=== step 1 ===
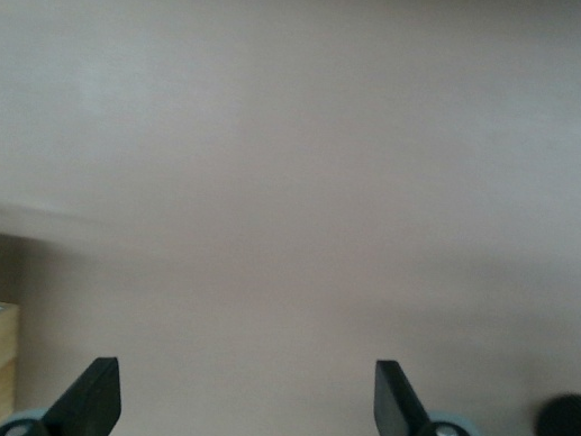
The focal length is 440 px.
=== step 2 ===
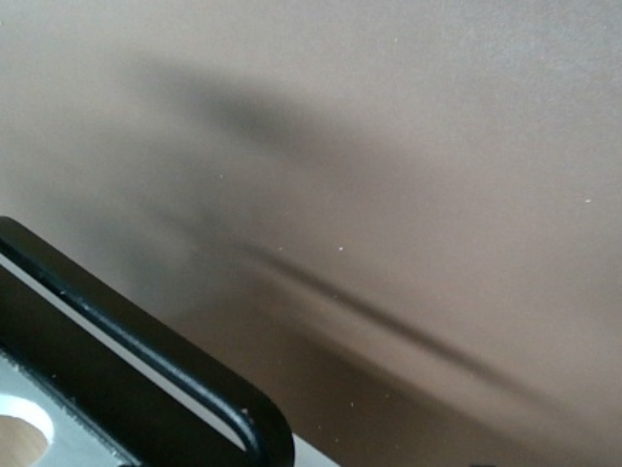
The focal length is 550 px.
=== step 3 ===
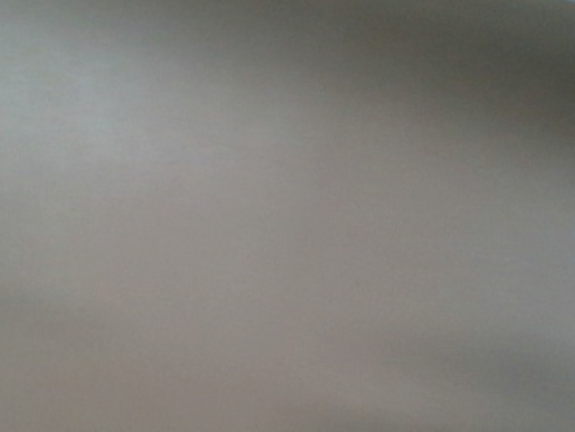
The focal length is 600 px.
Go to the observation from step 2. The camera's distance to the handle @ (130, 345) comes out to 166 mm.
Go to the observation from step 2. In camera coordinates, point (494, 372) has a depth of 258 mm.
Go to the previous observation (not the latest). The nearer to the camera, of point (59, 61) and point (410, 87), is point (410, 87).
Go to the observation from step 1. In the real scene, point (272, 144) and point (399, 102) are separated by 159 mm, point to point.
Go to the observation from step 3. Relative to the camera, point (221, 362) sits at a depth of 471 mm.
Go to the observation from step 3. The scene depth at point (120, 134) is 475 mm.
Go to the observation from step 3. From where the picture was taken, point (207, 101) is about 473 mm away.
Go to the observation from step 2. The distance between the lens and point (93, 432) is 175 mm.
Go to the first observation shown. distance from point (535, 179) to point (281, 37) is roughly 347 mm
